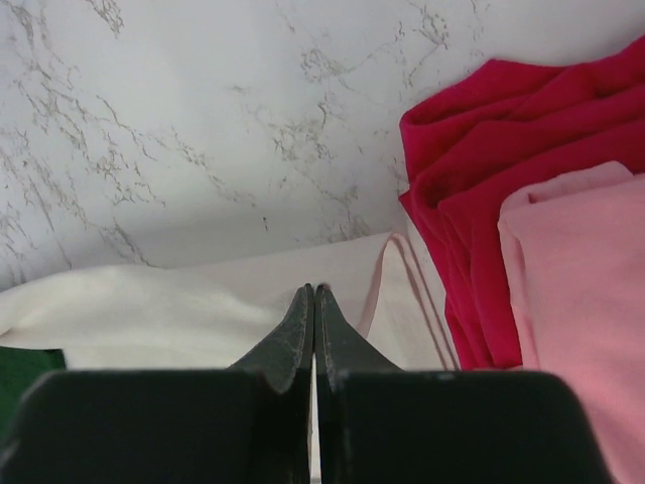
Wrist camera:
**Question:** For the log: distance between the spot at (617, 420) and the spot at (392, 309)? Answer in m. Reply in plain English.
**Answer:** distance from the spot at (617, 420) to the spot at (392, 309) is roughly 0.124 meters

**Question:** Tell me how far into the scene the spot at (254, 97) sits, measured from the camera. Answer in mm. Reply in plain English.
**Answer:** Seen from the camera, the spot at (254, 97) lies at a depth of 247 millimeters.

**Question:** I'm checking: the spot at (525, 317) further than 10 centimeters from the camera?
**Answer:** yep

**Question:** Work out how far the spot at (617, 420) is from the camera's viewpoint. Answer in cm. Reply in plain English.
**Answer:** The spot at (617, 420) appears at a camera distance of 13.7 centimeters.

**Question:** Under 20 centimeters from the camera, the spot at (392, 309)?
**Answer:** nope

